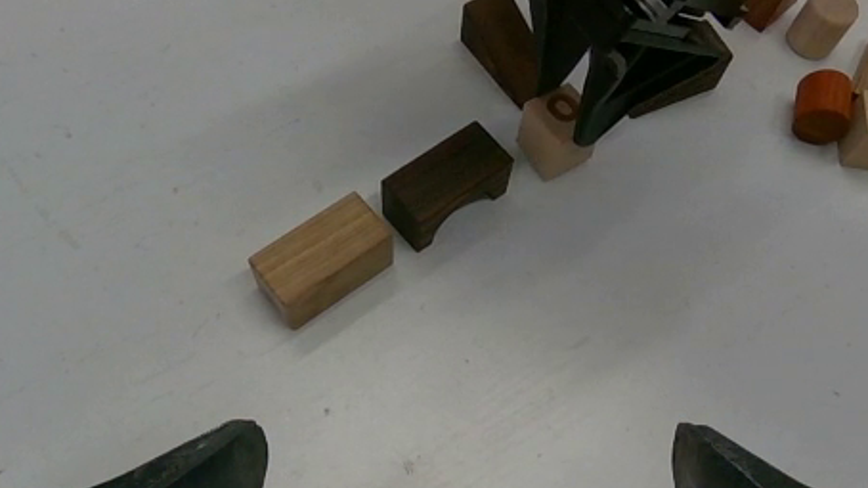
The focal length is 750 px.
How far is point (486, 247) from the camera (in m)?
0.382
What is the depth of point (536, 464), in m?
0.346
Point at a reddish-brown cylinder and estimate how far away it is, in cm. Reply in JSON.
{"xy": [826, 104], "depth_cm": 40.5}
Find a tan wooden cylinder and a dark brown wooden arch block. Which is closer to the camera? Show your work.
Tan wooden cylinder: pixel (826, 23), depth ~ 42.9 cm
Dark brown wooden arch block: pixel (446, 184), depth ~ 35.7 cm
Comparison: 35.7 < 42.9
Closer: dark brown wooden arch block
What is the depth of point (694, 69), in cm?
34.0
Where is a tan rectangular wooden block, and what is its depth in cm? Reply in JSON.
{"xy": [320, 257], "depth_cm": 33.6}
